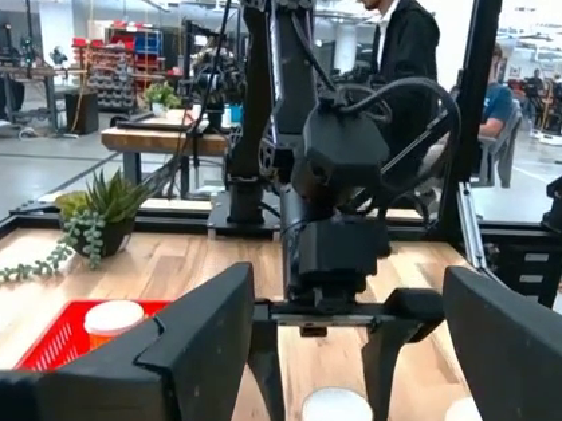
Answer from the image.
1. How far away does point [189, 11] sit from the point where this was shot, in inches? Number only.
169.6
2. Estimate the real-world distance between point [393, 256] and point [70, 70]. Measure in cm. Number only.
476.2
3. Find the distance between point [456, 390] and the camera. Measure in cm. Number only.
39.3
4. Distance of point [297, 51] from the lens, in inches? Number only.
17.6
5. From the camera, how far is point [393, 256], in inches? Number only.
27.5
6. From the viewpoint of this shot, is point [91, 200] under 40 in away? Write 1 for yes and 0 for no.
1
